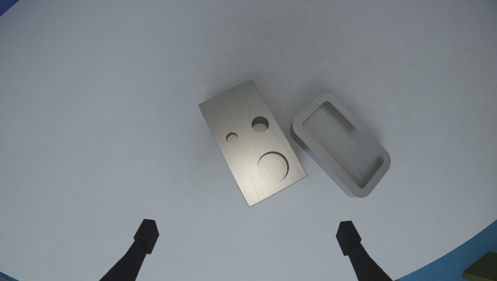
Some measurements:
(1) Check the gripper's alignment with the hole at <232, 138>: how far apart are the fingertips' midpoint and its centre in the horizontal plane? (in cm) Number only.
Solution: 6.4
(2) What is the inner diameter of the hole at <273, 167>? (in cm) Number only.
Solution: 2.3
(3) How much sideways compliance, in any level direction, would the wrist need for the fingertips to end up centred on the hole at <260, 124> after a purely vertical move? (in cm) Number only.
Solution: 7.4
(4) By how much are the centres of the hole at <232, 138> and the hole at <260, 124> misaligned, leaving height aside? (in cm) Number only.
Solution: 2.3
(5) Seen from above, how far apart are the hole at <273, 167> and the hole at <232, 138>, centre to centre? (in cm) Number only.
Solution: 3.7
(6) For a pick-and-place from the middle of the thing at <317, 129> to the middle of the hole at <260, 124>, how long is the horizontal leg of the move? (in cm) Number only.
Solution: 7.1
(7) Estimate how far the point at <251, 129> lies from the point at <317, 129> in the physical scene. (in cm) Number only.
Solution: 5.9
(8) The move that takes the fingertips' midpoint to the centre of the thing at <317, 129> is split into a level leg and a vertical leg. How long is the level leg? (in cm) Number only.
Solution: 9.9
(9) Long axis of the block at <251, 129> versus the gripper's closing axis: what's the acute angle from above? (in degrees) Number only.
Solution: 62
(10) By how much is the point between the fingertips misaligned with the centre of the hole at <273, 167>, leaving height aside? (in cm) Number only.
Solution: 4.5
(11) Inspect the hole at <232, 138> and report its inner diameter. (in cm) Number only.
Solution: 0.9
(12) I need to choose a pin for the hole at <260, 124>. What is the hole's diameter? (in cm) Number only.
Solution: 1.3
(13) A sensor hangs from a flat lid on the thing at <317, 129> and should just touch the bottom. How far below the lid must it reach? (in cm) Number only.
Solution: 0.8
